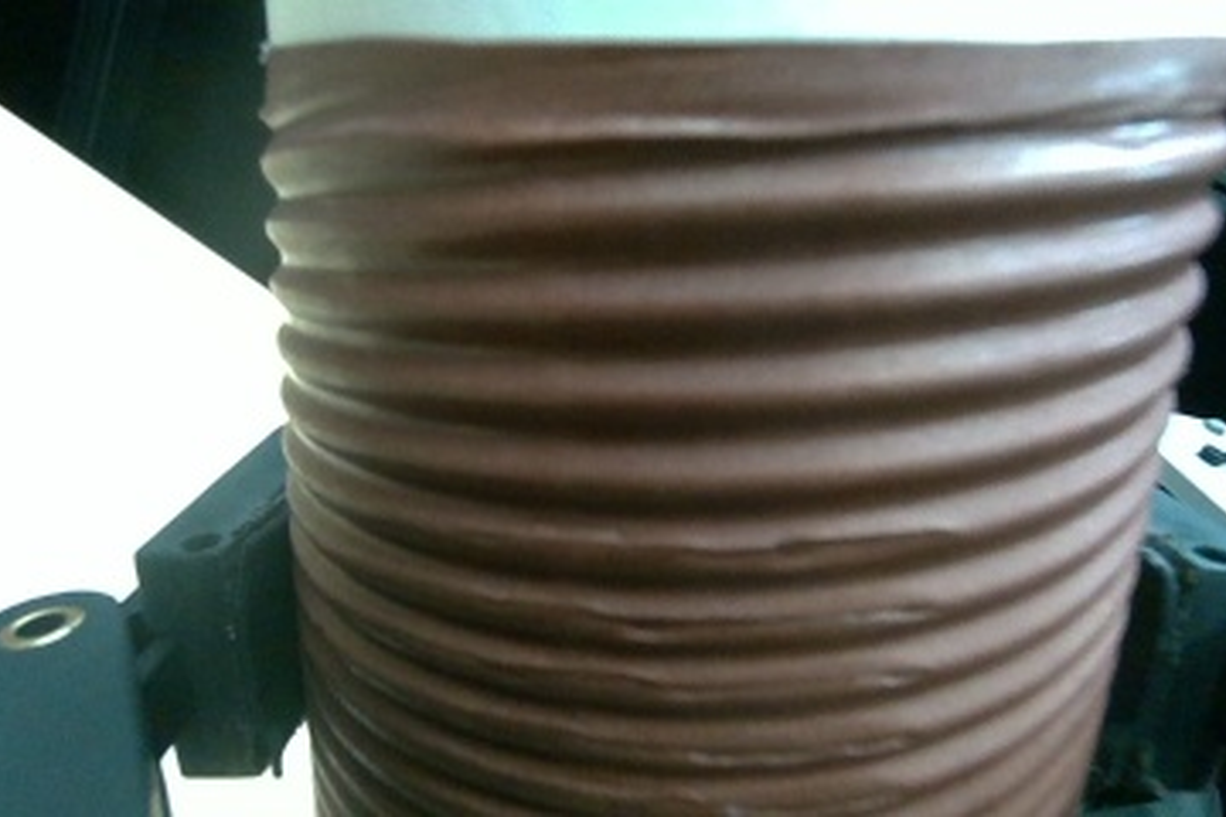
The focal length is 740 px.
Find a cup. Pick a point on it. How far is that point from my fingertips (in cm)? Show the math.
Where the fingertips would meet: pixel (649, 458), depth ≈ 11.4 cm
Cup: pixel (733, 423), depth ≈ 4.6 cm
Forward = object depth - fingertip depth = 4.6 - 11.4 = -6.8 cm
Right of the fingertips ≈ 0.0 cm
Down from the fingertips ≈ -0.7 cm
Distance = √(forward² + right² + down²) = √((-6.8)² + 0.0² + (-0.7)²) = 6.8 cm
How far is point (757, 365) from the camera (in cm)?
4.5
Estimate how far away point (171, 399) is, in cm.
30.6
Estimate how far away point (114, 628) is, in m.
0.066
